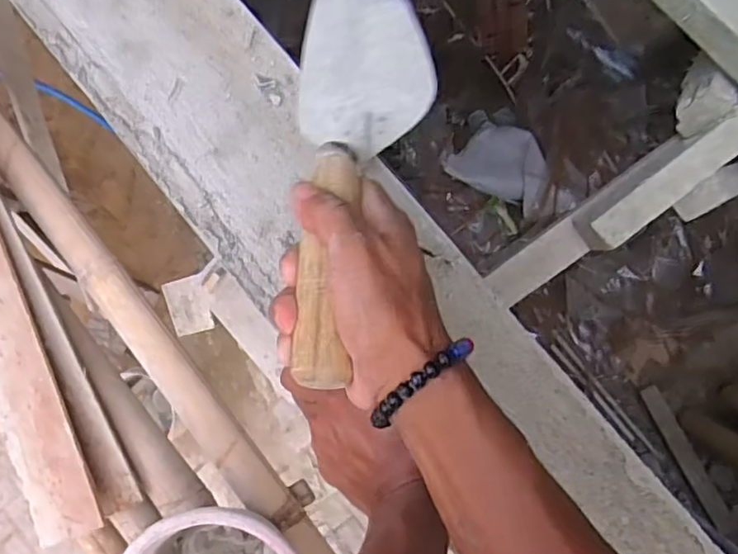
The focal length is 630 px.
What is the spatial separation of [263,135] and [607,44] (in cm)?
187.1

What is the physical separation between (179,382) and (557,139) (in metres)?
1.32

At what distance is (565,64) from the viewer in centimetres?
202.7

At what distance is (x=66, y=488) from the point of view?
0.81m

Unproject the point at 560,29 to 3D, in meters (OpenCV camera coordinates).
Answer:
(0.598, -0.777, 2.059)

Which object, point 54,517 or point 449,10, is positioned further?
point 449,10

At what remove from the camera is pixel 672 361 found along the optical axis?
1.93 metres

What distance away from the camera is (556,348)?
1969mm

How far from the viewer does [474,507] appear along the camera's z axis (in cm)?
27.8

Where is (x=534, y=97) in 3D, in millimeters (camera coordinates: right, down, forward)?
(526, -575, 2087)

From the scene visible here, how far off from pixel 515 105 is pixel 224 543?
1.67 metres

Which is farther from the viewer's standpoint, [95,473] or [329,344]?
[95,473]

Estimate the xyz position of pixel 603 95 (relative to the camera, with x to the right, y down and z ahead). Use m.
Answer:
(0.732, -0.570, 2.066)

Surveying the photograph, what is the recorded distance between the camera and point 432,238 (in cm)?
40.7

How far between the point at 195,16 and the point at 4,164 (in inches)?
25.63

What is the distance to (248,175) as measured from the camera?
418 millimetres

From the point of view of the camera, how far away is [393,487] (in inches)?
14.29

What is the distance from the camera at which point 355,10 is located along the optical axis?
40.2 centimetres

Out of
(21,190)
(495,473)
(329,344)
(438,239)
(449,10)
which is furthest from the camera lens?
(449,10)

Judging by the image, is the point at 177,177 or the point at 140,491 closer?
the point at 177,177

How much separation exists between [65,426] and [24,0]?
0.58 metres

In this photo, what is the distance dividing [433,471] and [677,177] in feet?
1.96

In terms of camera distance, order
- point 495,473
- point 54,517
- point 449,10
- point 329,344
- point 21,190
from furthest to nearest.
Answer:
point 449,10
point 21,190
point 54,517
point 329,344
point 495,473
